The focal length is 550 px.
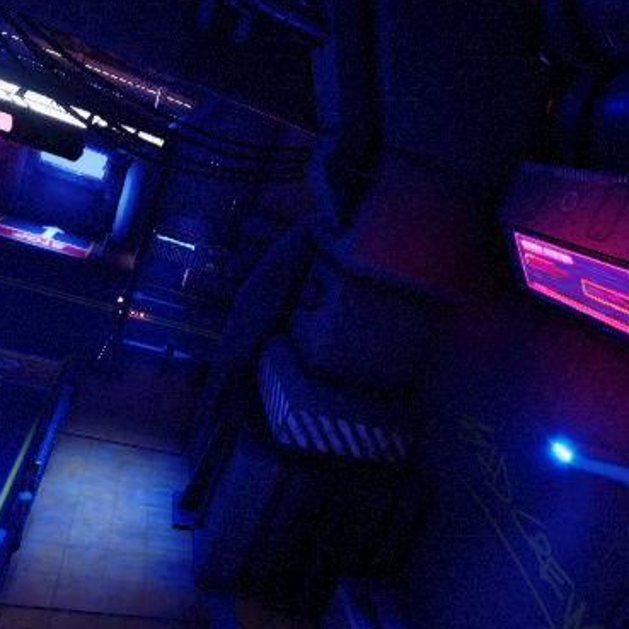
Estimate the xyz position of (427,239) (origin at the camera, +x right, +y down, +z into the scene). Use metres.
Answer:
(1.86, -1.23, 9.16)

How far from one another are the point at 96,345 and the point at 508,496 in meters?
14.2

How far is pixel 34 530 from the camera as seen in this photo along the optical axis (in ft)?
31.4

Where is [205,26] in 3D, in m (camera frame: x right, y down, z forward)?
(-2.28, -5.95, 11.47)

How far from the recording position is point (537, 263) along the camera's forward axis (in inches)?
343

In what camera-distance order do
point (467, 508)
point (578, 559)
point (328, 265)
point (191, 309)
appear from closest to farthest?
point (578, 559) → point (467, 508) → point (328, 265) → point (191, 309)

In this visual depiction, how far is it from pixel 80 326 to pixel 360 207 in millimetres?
13615

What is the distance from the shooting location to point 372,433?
10204 millimetres

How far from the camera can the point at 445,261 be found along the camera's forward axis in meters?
9.38

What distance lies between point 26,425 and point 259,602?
22.9 ft

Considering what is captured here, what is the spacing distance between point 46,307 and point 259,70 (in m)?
12.3

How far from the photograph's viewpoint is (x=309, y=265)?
1232 centimetres

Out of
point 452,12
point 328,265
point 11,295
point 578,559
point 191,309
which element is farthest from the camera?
point 191,309

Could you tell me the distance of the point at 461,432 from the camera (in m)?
10.2

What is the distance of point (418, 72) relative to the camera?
27.1 ft

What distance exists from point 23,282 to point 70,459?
11.8 metres

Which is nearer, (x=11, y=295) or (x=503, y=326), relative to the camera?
(x=503, y=326)

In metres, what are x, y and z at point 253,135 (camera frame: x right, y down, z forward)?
(-3.39, -9.71, 30.07)

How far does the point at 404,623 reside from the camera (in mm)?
8755

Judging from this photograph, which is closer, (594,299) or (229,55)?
(594,299)

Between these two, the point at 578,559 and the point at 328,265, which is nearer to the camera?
the point at 578,559

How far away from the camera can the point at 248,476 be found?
9238 mm

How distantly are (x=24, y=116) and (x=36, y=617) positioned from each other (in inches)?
454
